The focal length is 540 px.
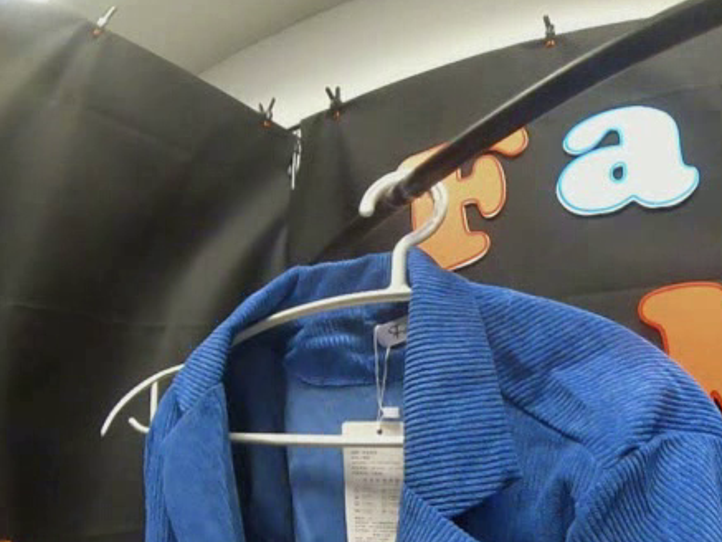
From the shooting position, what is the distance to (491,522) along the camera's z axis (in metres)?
0.243

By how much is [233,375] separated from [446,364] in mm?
177

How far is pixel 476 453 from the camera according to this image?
0.242 meters

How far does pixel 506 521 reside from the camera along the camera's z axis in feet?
0.794

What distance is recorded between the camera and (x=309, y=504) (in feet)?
1.121

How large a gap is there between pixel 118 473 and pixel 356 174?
85.5 centimetres

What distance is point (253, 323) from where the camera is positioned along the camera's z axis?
0.369 m

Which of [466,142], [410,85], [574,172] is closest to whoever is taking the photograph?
[466,142]

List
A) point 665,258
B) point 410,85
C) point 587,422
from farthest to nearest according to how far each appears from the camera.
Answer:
point 410,85, point 665,258, point 587,422

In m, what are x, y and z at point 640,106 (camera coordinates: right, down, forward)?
(0.464, -0.361, 0.825)

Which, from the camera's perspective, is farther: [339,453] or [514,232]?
[514,232]

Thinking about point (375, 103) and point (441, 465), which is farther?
point (375, 103)

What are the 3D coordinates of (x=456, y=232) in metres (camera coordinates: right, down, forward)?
(0.173, -0.082, 0.970)

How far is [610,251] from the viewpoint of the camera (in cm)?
75.9

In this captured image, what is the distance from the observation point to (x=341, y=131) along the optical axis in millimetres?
1336

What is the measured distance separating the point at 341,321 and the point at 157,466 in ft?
0.583

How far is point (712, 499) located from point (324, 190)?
1160 millimetres

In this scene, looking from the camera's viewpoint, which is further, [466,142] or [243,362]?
[243,362]

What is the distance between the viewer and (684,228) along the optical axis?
0.691m

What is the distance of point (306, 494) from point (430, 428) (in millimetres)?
144

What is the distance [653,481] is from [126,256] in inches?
40.44

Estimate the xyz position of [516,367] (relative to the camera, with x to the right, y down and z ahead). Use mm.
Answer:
(89, 63, 290)

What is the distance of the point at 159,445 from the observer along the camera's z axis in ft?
1.127
